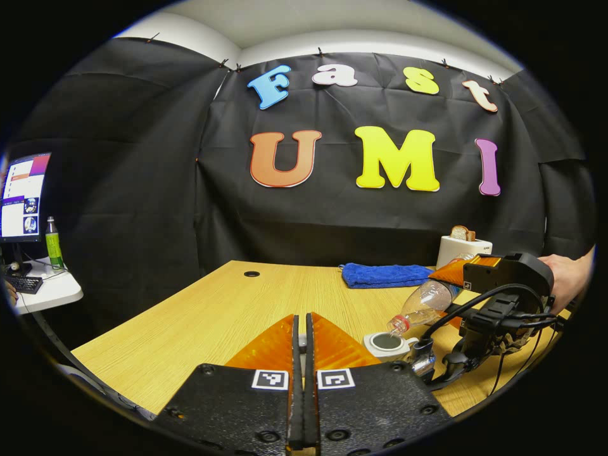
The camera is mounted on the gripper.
Camera distance of the surface at (258, 163)? Use mm. ~831mm.
I'm checking: the surface at (333, 147) further than 300mm from the camera? Yes.
Depth estimate for the surface at (152, 291), please. Use mm. ~636mm.
